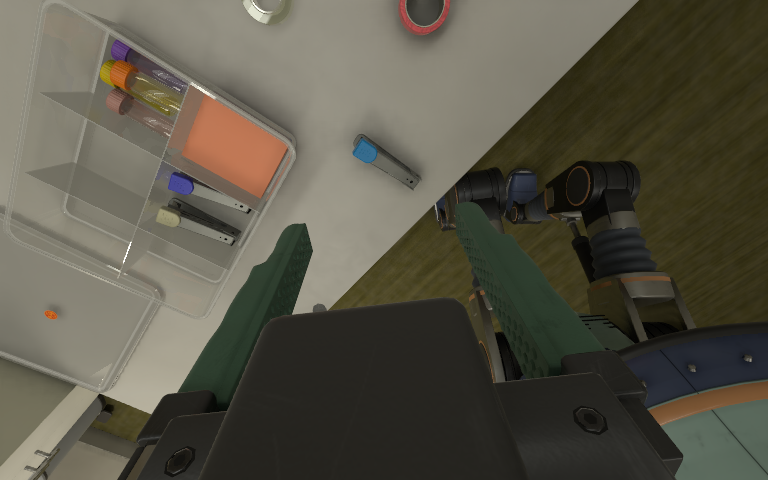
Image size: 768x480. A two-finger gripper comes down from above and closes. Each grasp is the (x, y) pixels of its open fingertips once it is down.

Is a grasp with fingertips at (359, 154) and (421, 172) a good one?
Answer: No

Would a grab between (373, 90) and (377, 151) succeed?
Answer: No

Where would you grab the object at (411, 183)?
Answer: [[376, 174], [396, 147]]

